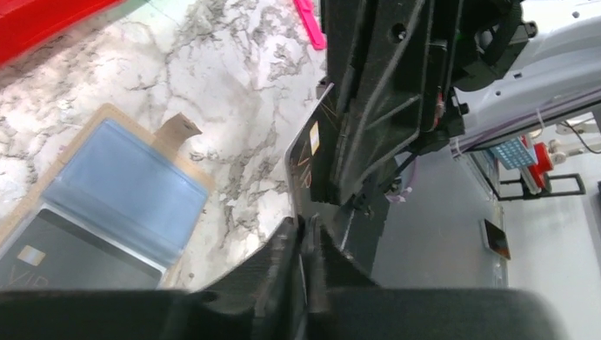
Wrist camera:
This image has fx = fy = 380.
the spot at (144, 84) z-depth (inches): 12.4
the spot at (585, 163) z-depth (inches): 96.7
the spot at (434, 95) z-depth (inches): 7.9
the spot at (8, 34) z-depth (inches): 8.5
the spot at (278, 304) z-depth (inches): 2.7
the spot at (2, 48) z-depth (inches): 8.5
